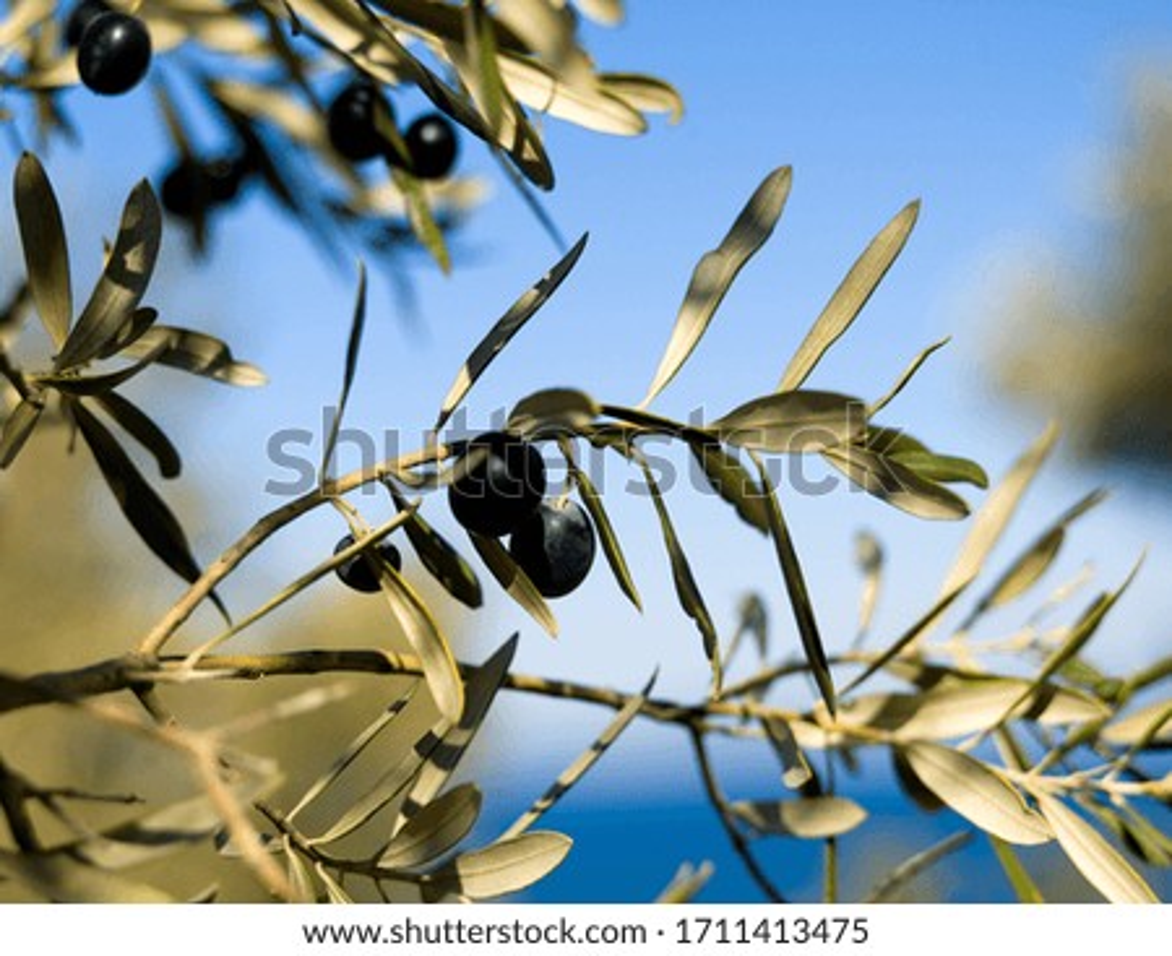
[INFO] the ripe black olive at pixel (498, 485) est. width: 1.6 cm.
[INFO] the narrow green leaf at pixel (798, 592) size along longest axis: 4.8 cm.
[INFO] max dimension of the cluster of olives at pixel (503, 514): 4.6 cm.
